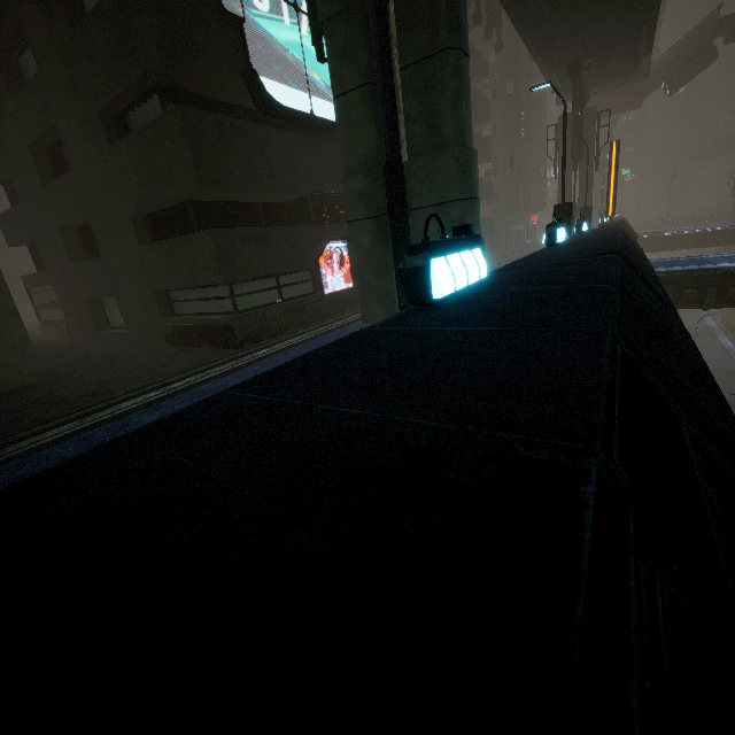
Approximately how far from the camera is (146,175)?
433 inches

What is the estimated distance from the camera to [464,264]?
110 inches

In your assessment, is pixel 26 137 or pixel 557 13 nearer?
pixel 26 137

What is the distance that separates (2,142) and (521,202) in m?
39.2

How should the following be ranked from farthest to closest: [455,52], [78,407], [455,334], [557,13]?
1. [557,13]
2. [78,407]
3. [455,52]
4. [455,334]

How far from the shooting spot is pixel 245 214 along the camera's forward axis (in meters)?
12.8

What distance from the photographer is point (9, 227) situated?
59.8 feet

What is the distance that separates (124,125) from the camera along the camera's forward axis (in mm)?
11586

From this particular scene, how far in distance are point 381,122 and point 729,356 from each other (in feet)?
152

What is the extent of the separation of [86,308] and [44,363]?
3.82 metres

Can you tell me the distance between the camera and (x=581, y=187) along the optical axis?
82.2ft

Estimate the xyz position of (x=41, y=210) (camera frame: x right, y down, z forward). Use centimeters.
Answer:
(-1386, -667, 1564)

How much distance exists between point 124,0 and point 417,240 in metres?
10.6

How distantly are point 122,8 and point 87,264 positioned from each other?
9.10 metres

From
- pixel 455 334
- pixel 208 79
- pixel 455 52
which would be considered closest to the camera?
pixel 455 334

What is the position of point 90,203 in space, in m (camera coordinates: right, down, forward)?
(-10.04, -5.92, 13.30)

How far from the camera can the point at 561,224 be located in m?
7.36

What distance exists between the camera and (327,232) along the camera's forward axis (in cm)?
1433

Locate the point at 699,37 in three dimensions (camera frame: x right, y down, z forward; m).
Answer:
(31.81, -31.59, 35.16)

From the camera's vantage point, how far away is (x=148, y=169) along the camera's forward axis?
1086cm

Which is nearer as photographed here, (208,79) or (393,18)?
(208,79)

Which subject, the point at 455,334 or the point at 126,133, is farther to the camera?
the point at 126,133

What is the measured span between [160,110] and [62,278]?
10.7 m
